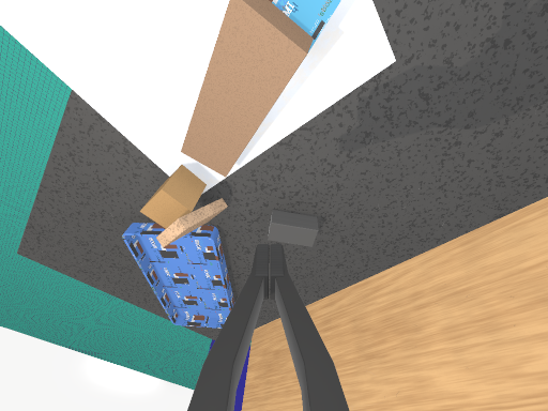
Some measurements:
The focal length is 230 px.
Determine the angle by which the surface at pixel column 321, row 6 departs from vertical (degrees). 90 deg.
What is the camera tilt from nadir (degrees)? 38 deg.
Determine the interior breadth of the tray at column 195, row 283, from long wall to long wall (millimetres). 153 millimetres.
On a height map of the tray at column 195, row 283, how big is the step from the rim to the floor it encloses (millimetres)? 23 millimetres.
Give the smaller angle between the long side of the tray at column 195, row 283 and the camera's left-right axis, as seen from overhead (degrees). 89 deg.
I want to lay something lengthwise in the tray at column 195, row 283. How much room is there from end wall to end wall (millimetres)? 316 millimetres.
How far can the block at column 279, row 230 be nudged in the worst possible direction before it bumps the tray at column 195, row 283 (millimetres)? 93 millimetres.
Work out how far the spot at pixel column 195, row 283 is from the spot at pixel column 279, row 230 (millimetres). 272 millimetres.
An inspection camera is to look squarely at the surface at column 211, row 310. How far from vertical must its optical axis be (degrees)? 0 deg.
